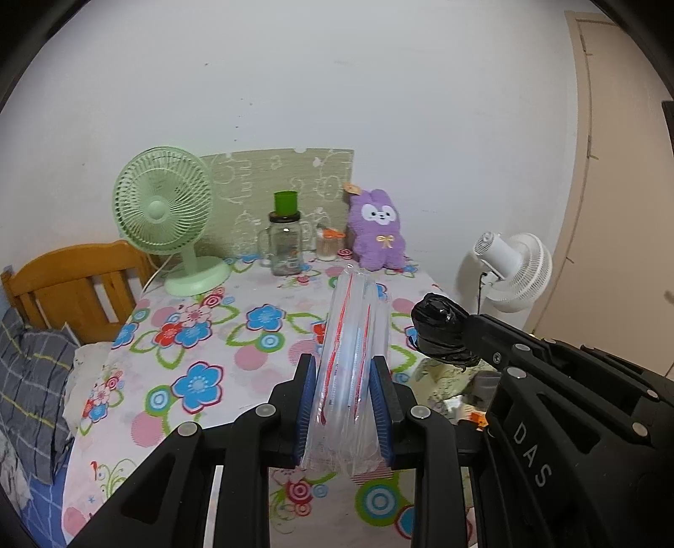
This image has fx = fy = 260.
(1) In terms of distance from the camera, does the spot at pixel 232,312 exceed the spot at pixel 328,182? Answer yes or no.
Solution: No
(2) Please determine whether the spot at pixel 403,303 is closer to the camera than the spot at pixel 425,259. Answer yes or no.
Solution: Yes
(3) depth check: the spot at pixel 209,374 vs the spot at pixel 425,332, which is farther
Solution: The spot at pixel 209,374
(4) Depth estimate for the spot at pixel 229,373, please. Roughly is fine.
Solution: 34cm
